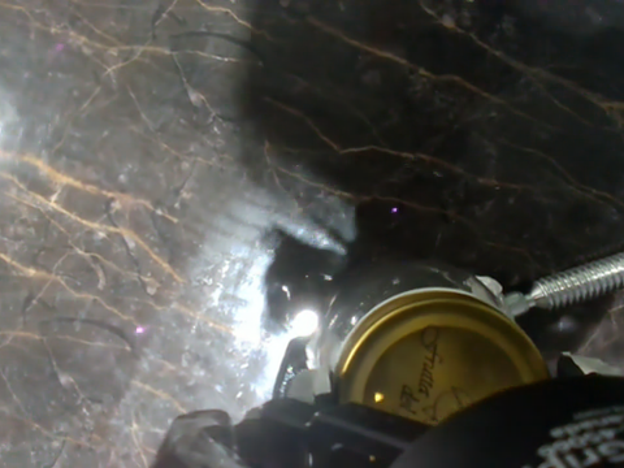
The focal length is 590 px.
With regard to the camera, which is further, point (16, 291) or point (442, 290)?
point (16, 291)

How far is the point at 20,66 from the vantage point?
11.12 inches

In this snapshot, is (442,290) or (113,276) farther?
(113,276)

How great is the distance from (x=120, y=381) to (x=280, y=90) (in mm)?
157

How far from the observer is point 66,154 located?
28.3 cm

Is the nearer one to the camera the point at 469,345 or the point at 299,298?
the point at 469,345

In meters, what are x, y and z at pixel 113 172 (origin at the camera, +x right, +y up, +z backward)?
(-0.092, 0.029, -0.282)

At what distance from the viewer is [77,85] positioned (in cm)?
28.1

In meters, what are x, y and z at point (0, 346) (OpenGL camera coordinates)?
(-0.147, -0.053, -0.288)

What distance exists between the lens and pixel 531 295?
25.7 centimetres

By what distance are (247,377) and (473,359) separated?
0.129m

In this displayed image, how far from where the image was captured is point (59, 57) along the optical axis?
0.923 feet

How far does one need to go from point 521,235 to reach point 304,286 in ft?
0.344

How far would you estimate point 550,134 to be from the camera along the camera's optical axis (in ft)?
0.883

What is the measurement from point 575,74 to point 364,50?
9.8 cm

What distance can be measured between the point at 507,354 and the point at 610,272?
102 millimetres

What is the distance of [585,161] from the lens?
0.269 metres

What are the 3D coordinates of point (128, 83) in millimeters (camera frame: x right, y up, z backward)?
(-85, 70, -280)

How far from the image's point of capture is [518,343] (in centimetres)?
18.5

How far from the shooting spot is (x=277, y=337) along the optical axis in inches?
11.03
